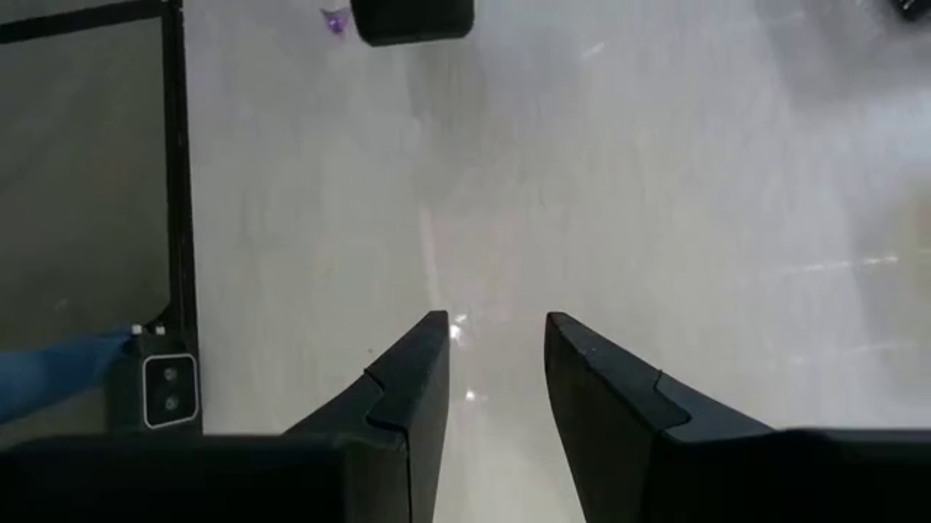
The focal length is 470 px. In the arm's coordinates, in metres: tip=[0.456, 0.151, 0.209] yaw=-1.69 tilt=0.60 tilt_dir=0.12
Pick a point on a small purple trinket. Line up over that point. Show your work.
Small purple trinket: at (341, 22)
Spot straight below the gripper: (528, 356)
Offset right in the image ≈ -0.133 m
Offset up in the image ≈ 0.248 m
Image right, in the arm's axes = (cos(yaw), sin(yaw)) = (cos(-1.69), sin(-1.69)) = (-0.119, -0.993)
Image up, in the arm's axes = (-sin(yaw), cos(yaw)) = (0.993, -0.119)
Move = offset right * image right + offset up * image up = -0.133 * (-0.119, -0.993) + 0.248 * (0.993, -0.119) = (0.262, 0.103) m
Goal = tip + move = (0.456, 0.151) + (0.262, 0.103) = (0.718, 0.254) m
Length of the move = sqrt(0.262^2 + 0.103^2) = 0.282 m
Already lined up (within 0.02 m)? 0.282 >= 0.02, so no
